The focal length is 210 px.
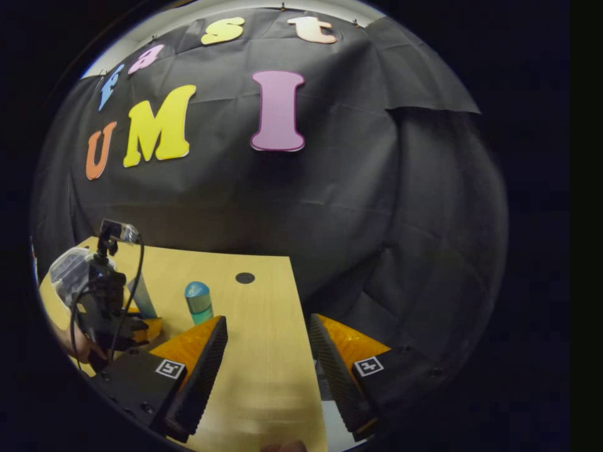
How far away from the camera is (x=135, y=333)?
0.16 meters

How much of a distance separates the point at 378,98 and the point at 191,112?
2.375ft

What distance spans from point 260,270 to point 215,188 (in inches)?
13.20

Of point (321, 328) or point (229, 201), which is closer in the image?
point (321, 328)

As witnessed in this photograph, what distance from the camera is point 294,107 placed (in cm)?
52.8

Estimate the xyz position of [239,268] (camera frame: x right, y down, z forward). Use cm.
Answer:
(-19.3, 15.2, 58.6)

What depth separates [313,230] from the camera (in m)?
0.71

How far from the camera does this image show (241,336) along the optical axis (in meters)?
0.33

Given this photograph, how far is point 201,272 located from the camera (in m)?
0.53

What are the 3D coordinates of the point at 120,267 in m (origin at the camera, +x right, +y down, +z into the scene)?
(-0.600, 0.158, 0.443)

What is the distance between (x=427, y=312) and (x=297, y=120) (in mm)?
921

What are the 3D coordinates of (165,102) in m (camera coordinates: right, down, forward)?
(-0.473, -0.537, 0.460)

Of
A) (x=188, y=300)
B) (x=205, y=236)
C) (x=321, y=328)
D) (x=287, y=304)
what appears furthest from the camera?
(x=205, y=236)

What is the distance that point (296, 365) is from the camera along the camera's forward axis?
0.28 meters

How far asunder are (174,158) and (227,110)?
0.840 feet

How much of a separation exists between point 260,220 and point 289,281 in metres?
0.25

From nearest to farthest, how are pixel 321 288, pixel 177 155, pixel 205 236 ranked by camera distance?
pixel 177 155 → pixel 205 236 → pixel 321 288

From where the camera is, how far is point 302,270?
2.501 ft

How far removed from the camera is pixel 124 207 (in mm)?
561

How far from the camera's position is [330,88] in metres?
0.55

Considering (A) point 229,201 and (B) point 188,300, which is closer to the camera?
(B) point 188,300

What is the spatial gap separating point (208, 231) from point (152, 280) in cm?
28.2
